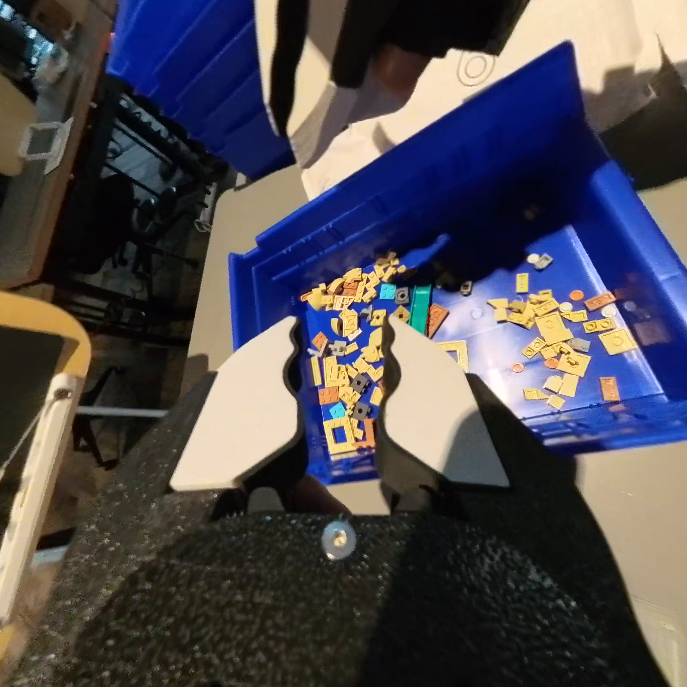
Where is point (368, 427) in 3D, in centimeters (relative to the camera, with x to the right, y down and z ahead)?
(2.3, 7.7, 26.3)

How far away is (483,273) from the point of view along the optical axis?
255 millimetres

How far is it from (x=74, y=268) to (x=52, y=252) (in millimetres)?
505

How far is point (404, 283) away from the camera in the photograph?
0.290 metres

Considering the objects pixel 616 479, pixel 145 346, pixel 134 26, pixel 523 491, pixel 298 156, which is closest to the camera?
pixel 523 491

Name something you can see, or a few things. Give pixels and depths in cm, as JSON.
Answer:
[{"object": "blue bin", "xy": [446, 167], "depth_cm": 22.3}]

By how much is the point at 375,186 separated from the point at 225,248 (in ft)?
1.011

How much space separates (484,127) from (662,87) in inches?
6.16

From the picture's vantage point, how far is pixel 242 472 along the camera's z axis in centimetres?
6.3

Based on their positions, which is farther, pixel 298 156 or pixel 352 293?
pixel 352 293

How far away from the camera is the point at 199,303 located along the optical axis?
0.457m

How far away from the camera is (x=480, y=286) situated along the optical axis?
25.5 cm

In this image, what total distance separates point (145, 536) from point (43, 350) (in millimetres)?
312

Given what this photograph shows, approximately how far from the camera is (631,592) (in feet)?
0.590

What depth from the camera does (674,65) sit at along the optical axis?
0.656 ft

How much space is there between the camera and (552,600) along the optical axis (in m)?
0.043

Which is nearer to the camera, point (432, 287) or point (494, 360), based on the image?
point (494, 360)

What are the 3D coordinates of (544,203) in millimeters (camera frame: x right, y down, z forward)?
(169, -118, 242)
